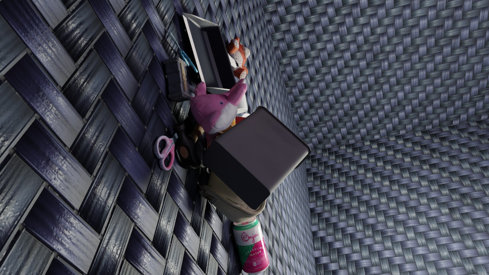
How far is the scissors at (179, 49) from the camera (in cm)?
92.6
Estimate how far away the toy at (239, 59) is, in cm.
143.4
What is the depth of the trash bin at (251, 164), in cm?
89.5
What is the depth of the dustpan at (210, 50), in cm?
111.3
